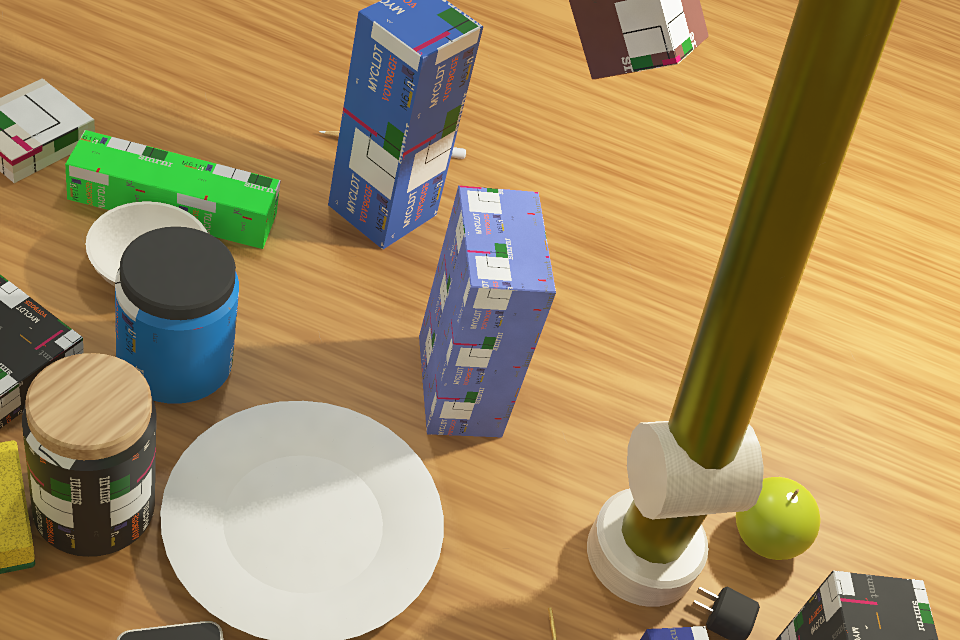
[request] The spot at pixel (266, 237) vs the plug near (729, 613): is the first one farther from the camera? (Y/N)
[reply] Y.
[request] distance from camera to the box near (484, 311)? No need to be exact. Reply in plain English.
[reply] In camera coordinates, the box near (484, 311) has a depth of 872 mm.
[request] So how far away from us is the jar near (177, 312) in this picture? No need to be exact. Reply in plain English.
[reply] The jar near (177, 312) lies at roughly 871 mm from the camera.
